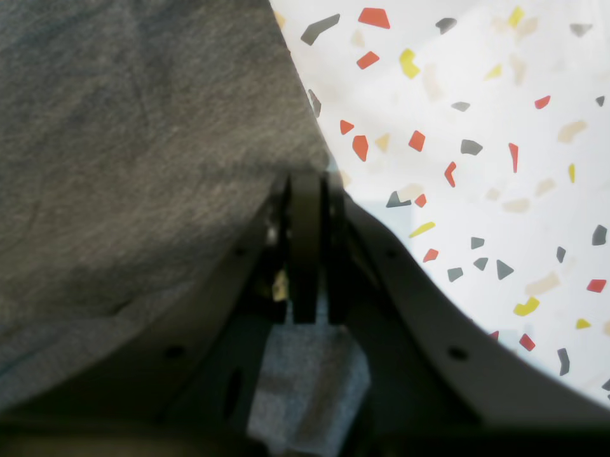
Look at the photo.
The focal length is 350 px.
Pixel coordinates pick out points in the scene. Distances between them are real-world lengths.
The distance separating the spot at pixel (49,183) and the spot at pixel (93,192) is roughly 0.7 inches.
Measured point to point, the spot at pixel (30,304) and the spot at pixel (66,89) are 3.7 inches apart.
Along the camera's viewing axis, the spot at pixel (93,192) is 5.9 inches out.
